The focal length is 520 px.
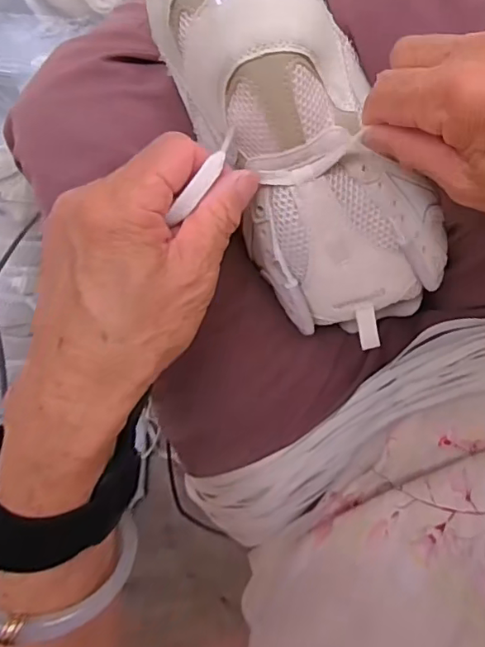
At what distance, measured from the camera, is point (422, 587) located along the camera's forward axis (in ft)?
0.871

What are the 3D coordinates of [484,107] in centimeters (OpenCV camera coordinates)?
(8.2, -7.3, 15.3)

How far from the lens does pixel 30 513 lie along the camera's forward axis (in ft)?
0.763

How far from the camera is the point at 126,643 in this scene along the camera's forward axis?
3.138ft

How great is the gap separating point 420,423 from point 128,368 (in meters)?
0.169

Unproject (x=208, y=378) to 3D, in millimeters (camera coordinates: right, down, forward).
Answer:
(-15, 25, 350)

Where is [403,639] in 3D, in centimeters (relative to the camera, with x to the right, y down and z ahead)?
(7.3, 12.5, 25.5)

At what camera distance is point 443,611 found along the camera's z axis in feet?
0.832

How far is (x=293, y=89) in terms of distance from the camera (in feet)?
0.699

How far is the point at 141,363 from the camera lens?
222 mm

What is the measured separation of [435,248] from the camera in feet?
0.906

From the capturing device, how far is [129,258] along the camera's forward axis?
0.695 ft

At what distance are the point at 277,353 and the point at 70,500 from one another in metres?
0.137

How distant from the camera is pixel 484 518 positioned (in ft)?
0.852
